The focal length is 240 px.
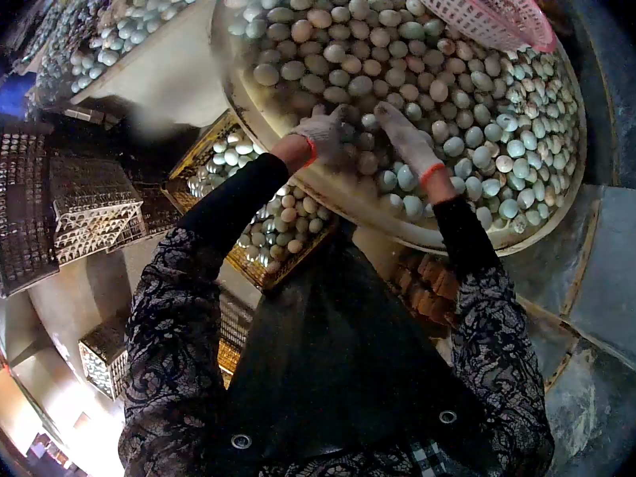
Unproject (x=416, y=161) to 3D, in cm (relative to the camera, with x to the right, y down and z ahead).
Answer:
(15.0, -11.9, 33.9)

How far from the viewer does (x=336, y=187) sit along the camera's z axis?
408mm

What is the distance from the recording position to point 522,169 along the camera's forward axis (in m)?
0.38

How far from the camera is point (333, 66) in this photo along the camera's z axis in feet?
1.27

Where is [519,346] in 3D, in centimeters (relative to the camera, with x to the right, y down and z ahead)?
(21.6, 11.3, 17.3)

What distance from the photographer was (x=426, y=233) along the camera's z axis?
15.02 inches

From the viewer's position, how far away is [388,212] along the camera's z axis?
416 mm

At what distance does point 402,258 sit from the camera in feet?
3.75

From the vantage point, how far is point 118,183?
0.68 meters

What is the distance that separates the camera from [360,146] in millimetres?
422

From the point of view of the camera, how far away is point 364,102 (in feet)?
1.33

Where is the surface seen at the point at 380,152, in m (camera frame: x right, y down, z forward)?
(0.117, -0.162, 0.426)
